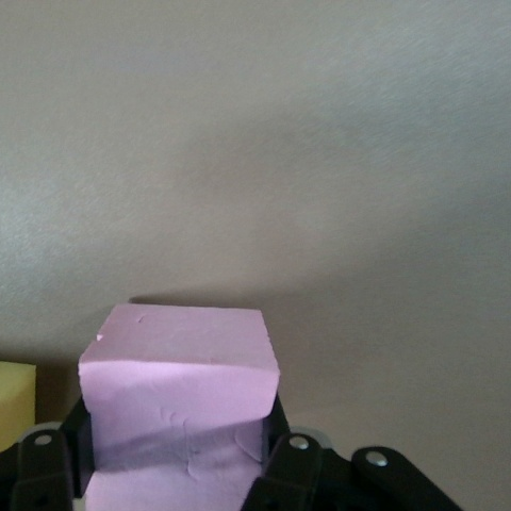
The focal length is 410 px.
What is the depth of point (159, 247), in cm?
18.7
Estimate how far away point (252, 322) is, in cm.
16.5
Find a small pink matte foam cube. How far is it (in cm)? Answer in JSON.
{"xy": [179, 380], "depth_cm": 12.6}
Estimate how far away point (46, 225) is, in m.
0.186
